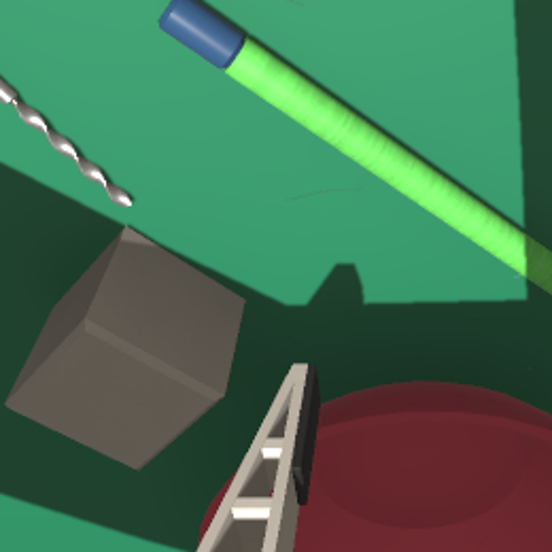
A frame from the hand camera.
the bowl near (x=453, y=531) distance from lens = 23.2cm
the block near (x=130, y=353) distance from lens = 15.9cm
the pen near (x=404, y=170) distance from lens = 15.4cm
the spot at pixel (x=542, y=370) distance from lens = 19.5cm
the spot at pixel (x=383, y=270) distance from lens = 18.0cm
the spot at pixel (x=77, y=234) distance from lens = 18.2cm
